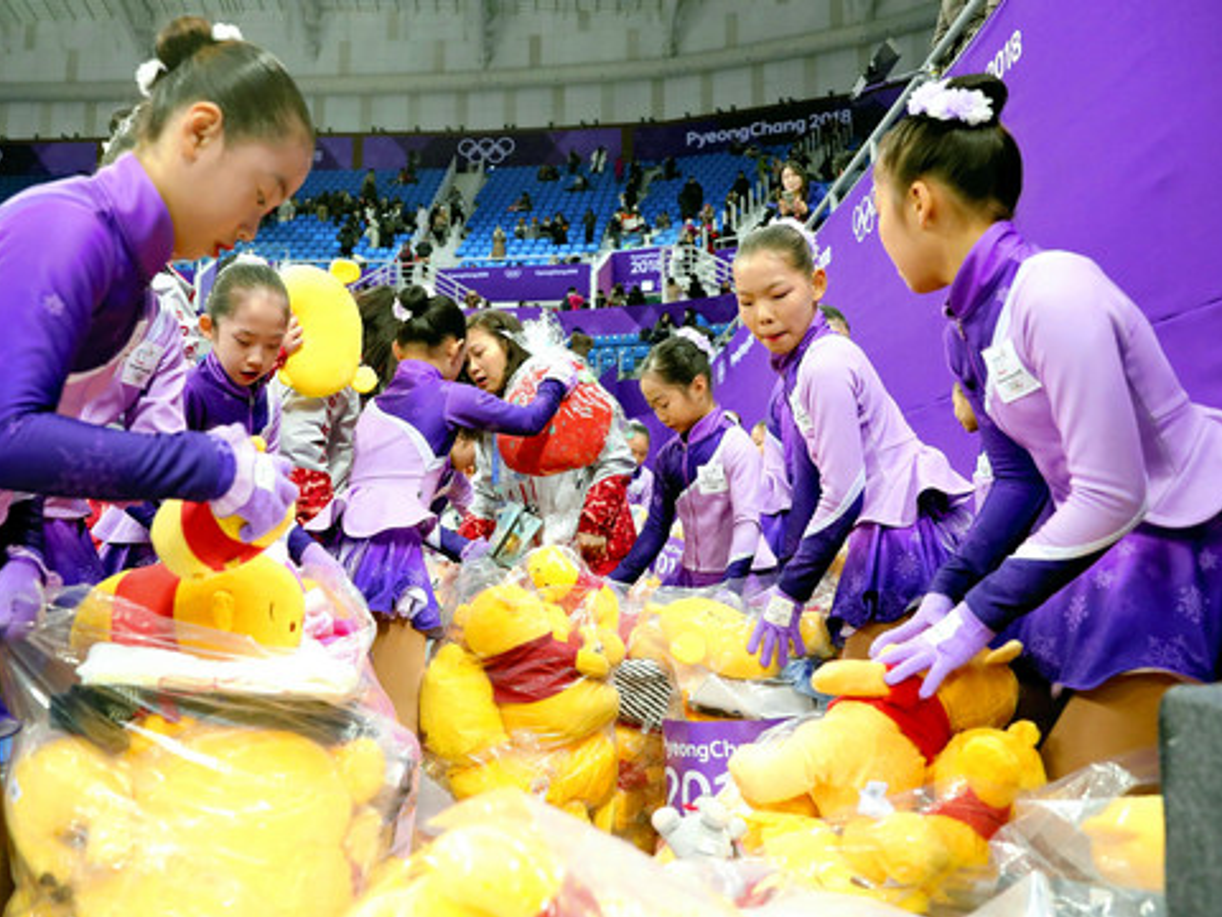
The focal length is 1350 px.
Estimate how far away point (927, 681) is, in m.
1.69
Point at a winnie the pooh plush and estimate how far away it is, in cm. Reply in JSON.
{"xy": [871, 734], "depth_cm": 172.0}
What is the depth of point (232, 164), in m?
1.51
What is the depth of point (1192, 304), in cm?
233.1
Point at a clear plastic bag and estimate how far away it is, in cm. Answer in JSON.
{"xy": [530, 686], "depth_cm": 259.1}
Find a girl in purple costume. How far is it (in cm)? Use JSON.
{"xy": [841, 459], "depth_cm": 228.8}
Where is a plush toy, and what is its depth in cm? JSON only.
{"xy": [910, 834], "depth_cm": 156.8}
